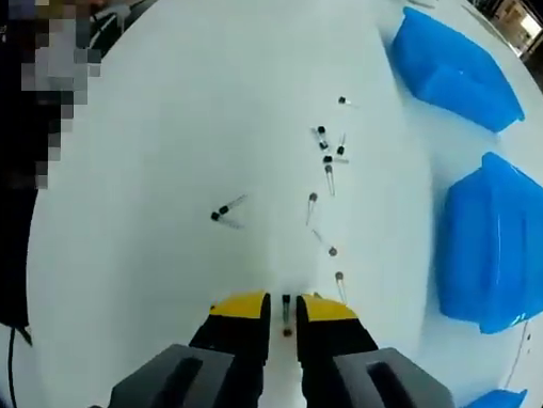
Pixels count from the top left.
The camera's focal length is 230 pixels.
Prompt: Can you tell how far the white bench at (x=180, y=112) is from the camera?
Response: 0.16m

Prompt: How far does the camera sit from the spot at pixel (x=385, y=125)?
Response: 0.16m

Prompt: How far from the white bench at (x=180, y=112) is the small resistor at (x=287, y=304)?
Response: 0.16m

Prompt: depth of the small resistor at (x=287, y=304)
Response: 0.12m

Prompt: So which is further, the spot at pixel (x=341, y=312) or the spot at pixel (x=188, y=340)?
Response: the spot at pixel (x=188, y=340)

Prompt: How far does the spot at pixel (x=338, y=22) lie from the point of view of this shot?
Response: 0.20m

